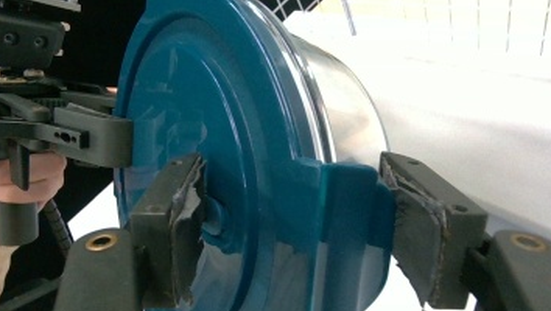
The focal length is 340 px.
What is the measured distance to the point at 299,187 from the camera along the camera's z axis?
7.2 centimetres

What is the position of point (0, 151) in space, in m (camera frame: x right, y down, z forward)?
(-0.159, -0.002, 0.188)

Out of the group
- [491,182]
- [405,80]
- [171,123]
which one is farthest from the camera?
[405,80]

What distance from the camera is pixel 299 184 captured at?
2.84 inches

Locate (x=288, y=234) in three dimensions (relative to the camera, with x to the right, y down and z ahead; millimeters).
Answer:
(3, 18, 76)

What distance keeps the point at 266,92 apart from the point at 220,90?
1.8 cm

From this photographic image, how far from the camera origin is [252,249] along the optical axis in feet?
0.277

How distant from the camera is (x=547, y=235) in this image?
0.232m

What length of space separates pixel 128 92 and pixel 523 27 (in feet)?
1.290

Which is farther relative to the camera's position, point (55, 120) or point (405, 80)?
point (405, 80)

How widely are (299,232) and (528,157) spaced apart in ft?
0.902

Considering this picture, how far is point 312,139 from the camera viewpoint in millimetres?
76

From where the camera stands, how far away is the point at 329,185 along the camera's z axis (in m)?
0.065

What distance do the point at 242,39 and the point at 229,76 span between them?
1.0cm

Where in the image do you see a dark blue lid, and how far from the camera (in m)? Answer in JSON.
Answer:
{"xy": [206, 89], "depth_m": 0.098}

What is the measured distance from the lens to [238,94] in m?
0.087

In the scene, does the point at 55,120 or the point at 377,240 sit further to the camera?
the point at 55,120

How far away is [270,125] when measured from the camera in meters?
0.079
